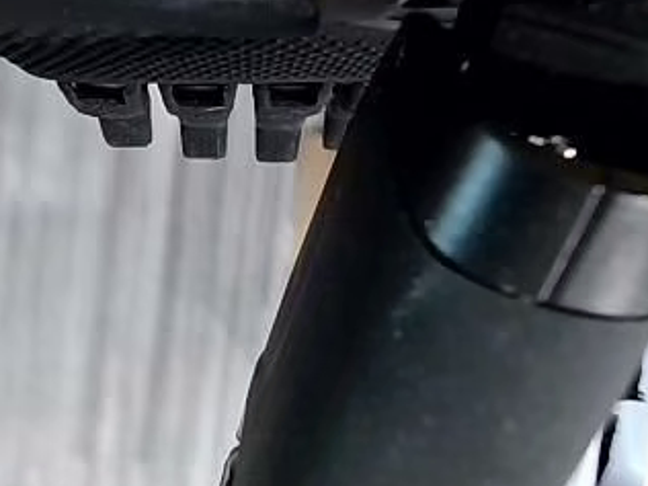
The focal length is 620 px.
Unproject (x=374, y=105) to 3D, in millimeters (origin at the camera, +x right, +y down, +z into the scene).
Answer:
(5, -14, 63)

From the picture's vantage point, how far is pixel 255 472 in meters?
0.076

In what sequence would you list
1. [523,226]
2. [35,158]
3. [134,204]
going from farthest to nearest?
[134,204] → [35,158] → [523,226]

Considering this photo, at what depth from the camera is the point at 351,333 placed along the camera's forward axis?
6.4 centimetres

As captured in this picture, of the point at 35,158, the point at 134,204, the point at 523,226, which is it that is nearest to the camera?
the point at 523,226

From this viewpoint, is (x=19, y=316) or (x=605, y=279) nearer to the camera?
(x=605, y=279)

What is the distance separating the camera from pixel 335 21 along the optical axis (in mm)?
64

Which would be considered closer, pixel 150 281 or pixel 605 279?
pixel 605 279

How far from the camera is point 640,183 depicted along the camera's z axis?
0.182 ft

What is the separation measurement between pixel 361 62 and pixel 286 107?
0.168ft

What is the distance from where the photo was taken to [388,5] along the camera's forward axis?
61 millimetres

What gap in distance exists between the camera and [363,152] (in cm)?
6.3

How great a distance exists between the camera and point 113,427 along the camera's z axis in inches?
31.96

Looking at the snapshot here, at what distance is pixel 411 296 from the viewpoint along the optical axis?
0.060 m

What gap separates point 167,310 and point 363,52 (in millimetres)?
800

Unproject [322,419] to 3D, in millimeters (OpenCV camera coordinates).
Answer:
(0, 18, 68)

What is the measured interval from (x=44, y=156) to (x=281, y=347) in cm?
68.2

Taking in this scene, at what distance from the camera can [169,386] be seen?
2.884 feet

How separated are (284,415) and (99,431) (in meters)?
0.810

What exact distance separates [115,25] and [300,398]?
0.045 metres

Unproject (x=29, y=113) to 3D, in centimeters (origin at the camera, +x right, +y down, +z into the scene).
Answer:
(-32.4, -14.2, 64.9)

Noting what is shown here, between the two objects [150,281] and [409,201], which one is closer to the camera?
[409,201]

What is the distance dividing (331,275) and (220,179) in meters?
0.854
